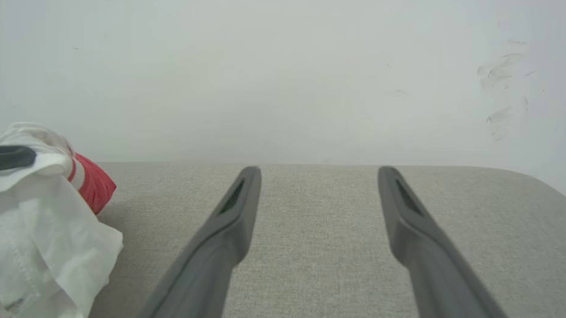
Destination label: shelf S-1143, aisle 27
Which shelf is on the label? Shelf S-1143
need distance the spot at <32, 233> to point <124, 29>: Estimated: 0.52 metres.
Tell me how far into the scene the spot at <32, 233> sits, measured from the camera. The camera is 0.18 metres from the spot at <32, 233>.
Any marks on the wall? Yes, there are faint dark smudges on its right side.
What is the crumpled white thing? It looks like a piece of white cloth, bunched up with some red material.
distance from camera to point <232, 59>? Approximately 0.58 metres.
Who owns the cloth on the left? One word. Unknown
